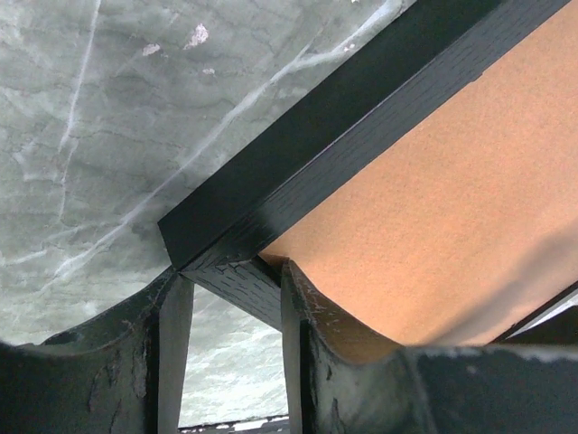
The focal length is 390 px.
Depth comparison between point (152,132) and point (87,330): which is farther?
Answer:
For point (152,132) versus point (87,330), the deeper object is point (152,132).
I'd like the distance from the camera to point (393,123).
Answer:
Measured from the camera, point (393,123) is 12.9cm away.
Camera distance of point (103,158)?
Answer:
In this image, the depth of point (103,158) is roughly 11.1cm.
